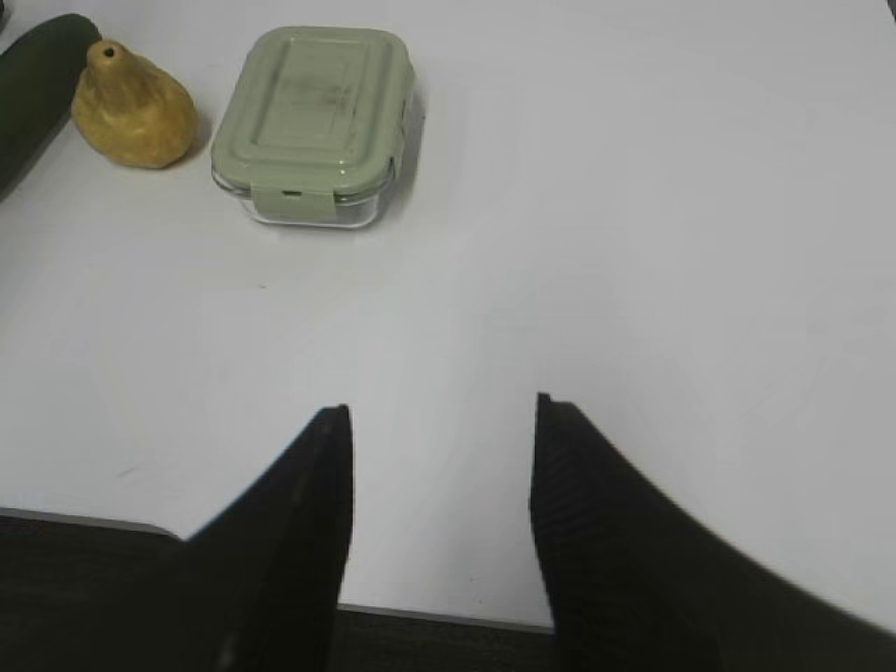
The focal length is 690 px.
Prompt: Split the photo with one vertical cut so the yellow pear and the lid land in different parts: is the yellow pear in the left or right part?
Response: Left.

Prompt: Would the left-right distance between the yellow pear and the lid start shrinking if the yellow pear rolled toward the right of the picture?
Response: Yes.

